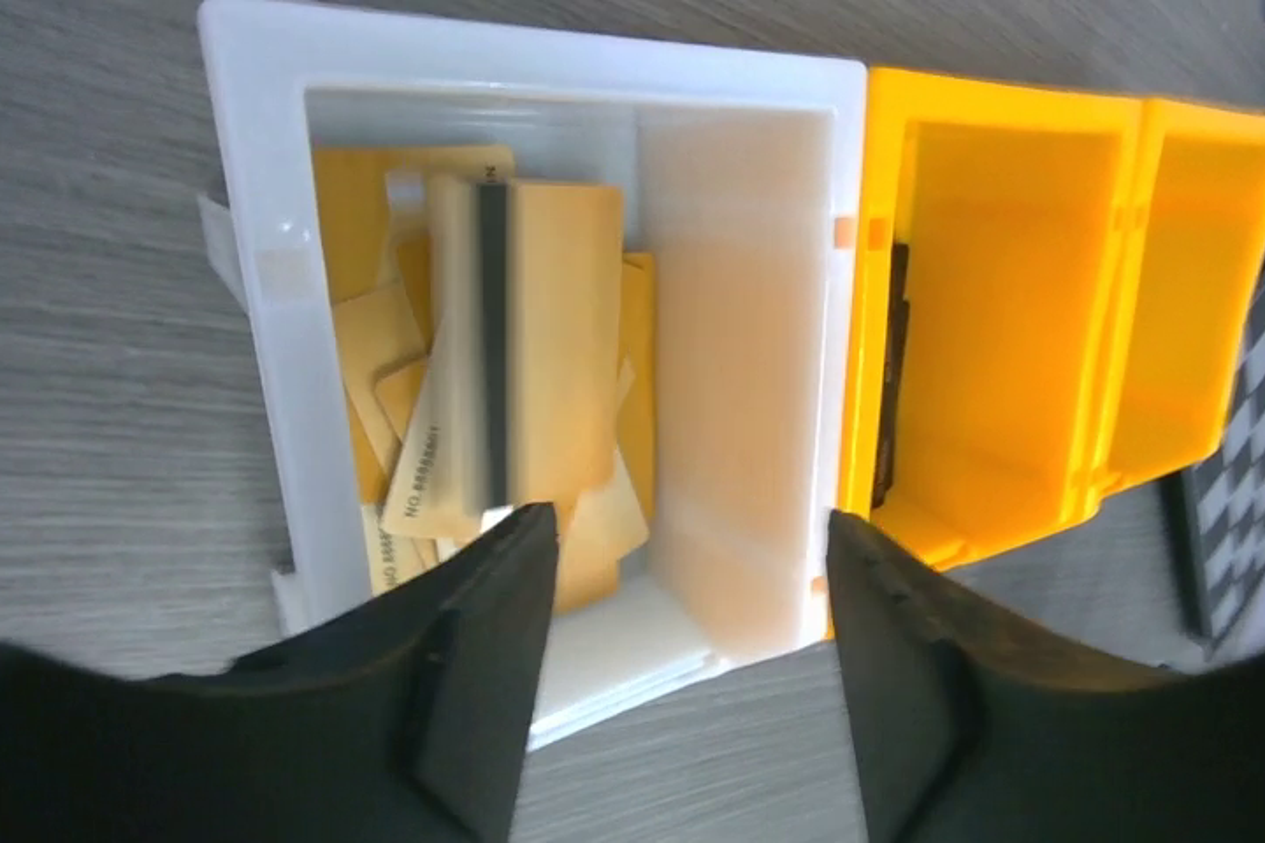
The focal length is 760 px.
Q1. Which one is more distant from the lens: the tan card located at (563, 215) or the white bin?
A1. The tan card.

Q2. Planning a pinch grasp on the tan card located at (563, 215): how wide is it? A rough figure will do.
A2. 1 in.

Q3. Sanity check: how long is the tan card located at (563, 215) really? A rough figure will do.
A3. 3 in.

